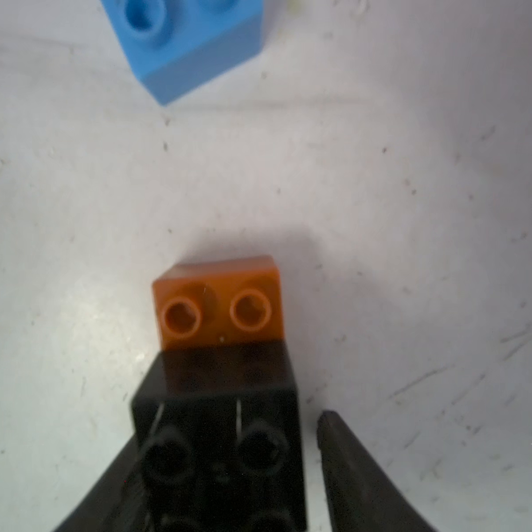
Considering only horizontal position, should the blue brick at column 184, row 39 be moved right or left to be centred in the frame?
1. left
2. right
2
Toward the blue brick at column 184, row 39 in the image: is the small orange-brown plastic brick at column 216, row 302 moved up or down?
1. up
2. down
1
